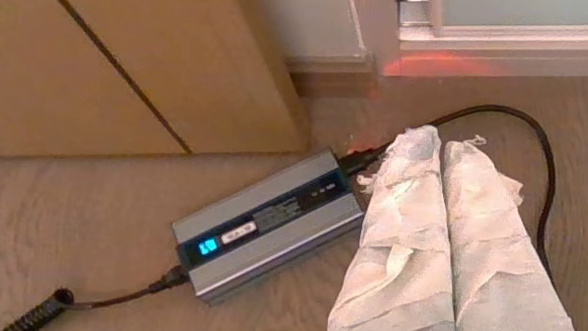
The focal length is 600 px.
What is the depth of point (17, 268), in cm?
82.3
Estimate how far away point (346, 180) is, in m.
0.767
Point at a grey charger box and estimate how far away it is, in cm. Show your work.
Location: (295, 210)
Edge pixels: (184, 268), (350, 187)
Size in the image = sqrt((350 - 184)^2 + (268 - 187)^2) = 185 px
Actual size: about 22.5 cm
Distance from the camera = focal length * actual size / size in the image = 600 * 22.5 / 185 = 73.0 cm
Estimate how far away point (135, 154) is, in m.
0.842
